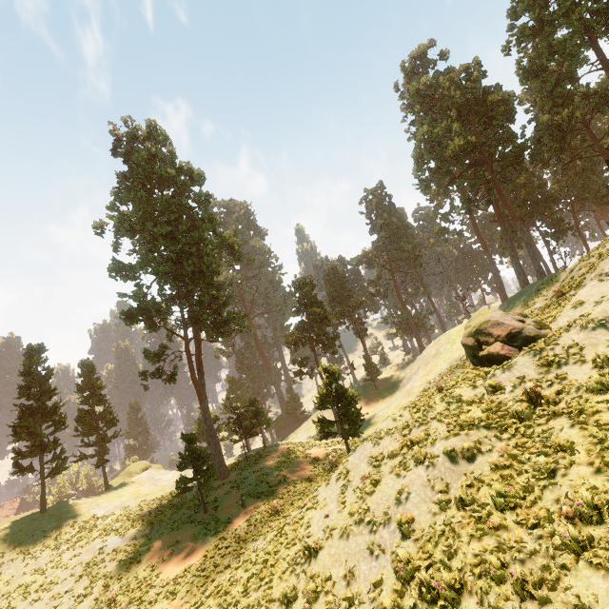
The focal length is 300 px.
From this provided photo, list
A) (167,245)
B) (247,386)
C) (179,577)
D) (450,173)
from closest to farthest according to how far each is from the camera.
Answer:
(179,577), (167,245), (450,173), (247,386)

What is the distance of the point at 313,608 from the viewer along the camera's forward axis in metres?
9.65

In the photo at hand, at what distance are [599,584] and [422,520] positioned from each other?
4582 mm

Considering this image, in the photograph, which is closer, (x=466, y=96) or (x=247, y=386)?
(x=466, y=96)

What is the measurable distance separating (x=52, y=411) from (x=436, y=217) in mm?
63081

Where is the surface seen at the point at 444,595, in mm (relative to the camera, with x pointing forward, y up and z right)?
(6742, -6437, 3108)

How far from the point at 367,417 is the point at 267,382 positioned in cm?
3498

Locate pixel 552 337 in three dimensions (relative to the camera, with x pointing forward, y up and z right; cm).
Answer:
(1220, -132, 993)

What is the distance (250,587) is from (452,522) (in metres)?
8.85

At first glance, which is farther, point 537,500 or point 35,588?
point 35,588

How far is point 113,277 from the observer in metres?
32.2

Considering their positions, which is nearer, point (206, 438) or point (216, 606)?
point (216, 606)

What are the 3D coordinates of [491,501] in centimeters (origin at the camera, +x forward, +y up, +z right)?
(808, -524, 496)

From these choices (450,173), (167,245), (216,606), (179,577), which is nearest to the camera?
(216,606)

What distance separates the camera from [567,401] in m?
9.30

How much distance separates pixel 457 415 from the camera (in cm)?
1206

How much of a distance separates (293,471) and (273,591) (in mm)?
16344

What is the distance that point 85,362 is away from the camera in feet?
130

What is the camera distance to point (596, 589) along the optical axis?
199 inches

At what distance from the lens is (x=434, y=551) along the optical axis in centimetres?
798

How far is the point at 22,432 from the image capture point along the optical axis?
94.4ft

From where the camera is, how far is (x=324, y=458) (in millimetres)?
29500

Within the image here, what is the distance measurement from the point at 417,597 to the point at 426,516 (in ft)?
7.03
